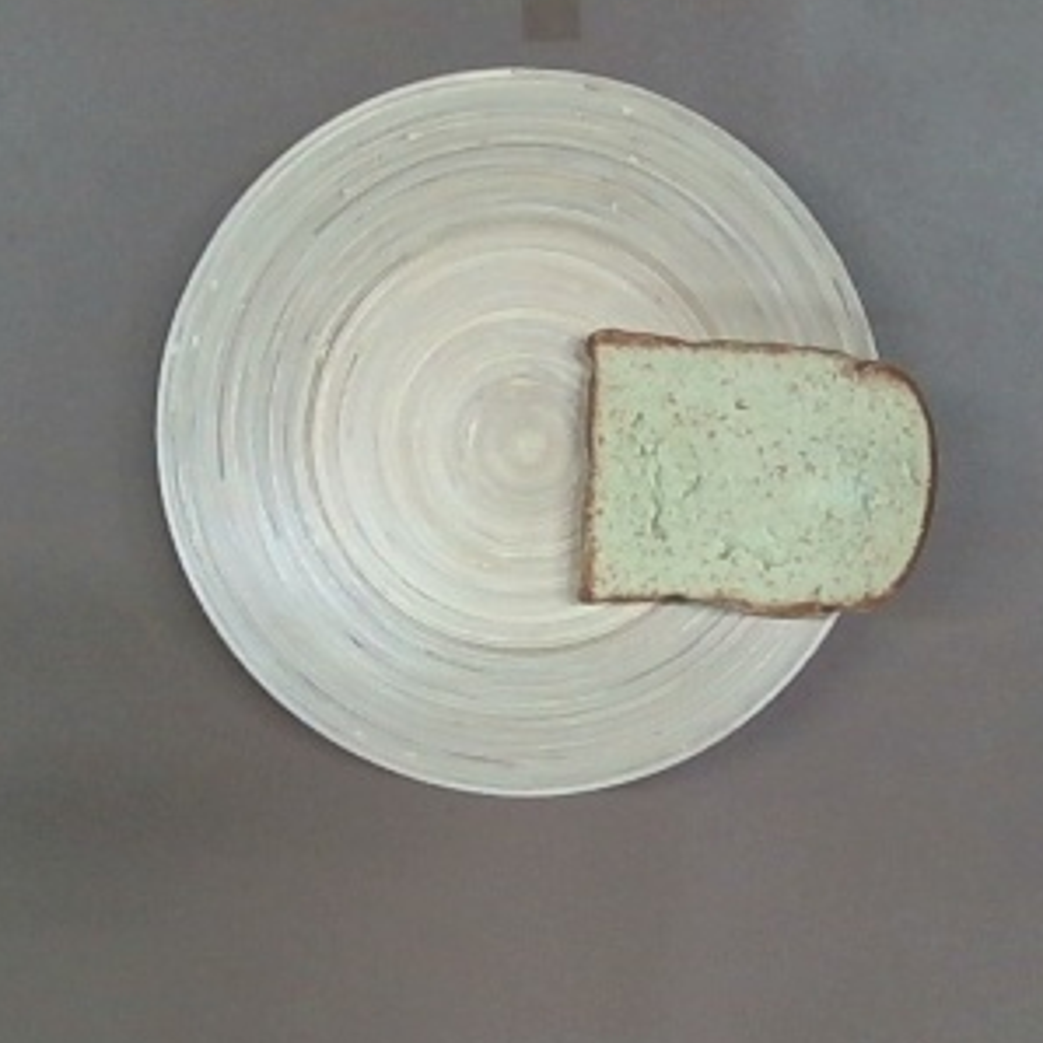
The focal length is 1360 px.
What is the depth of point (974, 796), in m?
0.629
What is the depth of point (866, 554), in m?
0.549
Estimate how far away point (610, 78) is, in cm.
58.1
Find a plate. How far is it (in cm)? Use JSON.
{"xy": [404, 488], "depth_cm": 59.8}
